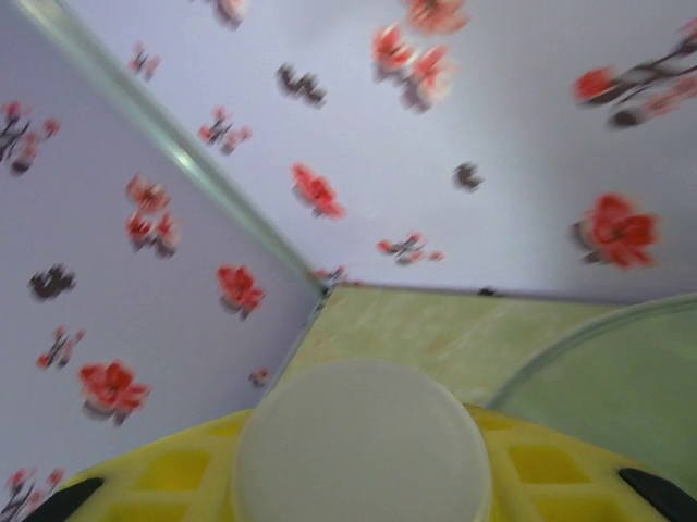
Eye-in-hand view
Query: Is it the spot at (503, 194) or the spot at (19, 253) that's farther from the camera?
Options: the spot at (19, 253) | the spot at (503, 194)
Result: the spot at (19, 253)
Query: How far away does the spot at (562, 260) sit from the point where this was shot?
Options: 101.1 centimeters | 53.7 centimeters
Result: 53.7 centimeters
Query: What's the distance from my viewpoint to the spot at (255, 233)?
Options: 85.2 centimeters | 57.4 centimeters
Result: 85.2 centimeters
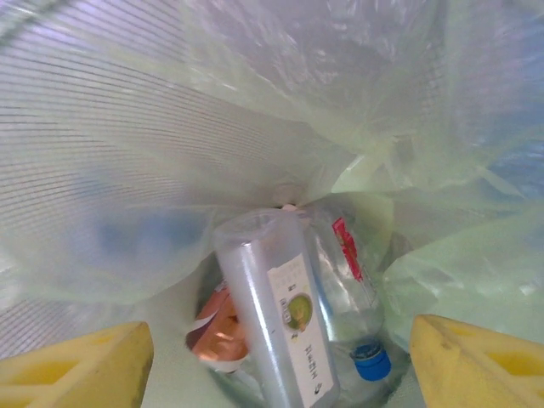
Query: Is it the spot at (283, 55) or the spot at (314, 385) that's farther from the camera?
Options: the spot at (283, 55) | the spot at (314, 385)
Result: the spot at (314, 385)
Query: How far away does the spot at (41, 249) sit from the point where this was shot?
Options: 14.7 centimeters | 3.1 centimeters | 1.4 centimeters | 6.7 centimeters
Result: 14.7 centimeters
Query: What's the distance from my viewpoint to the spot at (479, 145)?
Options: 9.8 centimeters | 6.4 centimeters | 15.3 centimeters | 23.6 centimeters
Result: 9.8 centimeters
